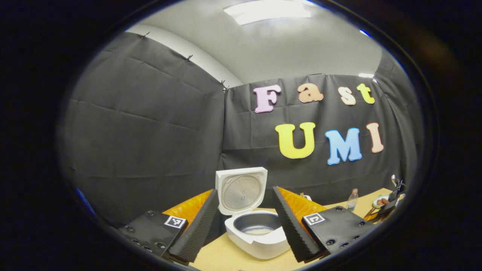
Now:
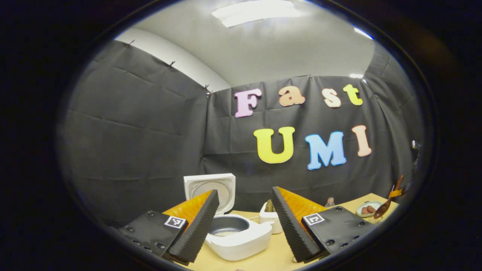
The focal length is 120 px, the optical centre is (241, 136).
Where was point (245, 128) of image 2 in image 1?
[266, 123]
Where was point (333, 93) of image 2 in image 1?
[348, 92]
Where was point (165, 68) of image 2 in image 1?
[182, 61]
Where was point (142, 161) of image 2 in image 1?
[160, 156]
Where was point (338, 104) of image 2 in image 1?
[353, 101]
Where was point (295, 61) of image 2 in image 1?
[308, 59]
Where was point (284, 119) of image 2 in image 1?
[304, 115]
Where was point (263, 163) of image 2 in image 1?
[284, 158]
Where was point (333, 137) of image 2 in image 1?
[350, 134]
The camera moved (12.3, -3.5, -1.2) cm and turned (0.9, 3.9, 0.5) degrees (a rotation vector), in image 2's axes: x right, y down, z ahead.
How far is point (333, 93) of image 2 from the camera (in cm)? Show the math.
Match in image 1: (348, 92)
Lens distortion: too large to triangulate
Depth ≈ 91.4 cm
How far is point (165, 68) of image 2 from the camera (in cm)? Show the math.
Match in image 1: (182, 61)
Lens distortion: too large to triangulate
Depth ≈ 83.8 cm
